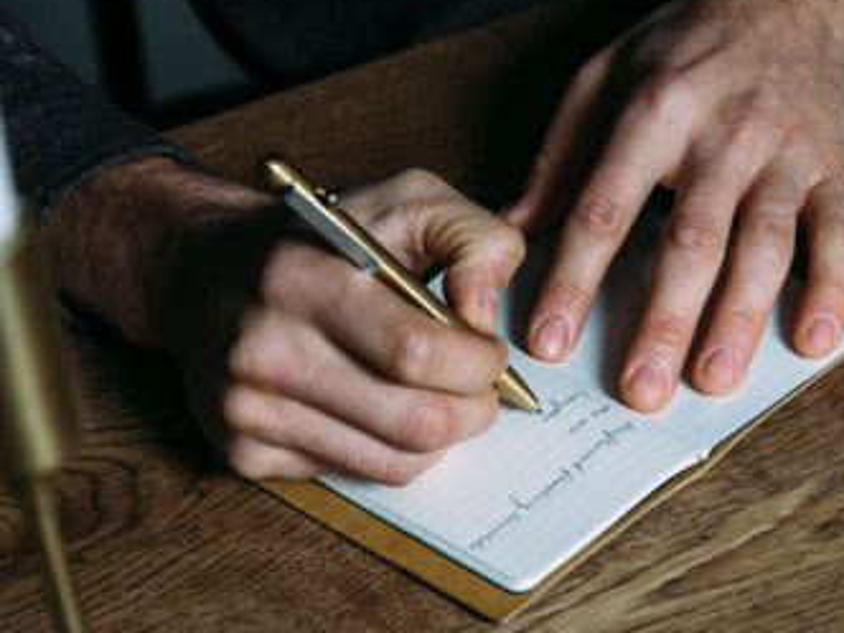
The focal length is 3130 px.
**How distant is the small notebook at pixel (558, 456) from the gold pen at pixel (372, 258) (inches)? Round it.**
3 inches

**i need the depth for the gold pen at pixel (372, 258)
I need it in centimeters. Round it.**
98 centimeters

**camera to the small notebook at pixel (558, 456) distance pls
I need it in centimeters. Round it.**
99 centimeters

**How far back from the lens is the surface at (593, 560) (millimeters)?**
958 millimeters

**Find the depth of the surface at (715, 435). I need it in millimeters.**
995 millimeters

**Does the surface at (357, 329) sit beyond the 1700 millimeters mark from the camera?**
no

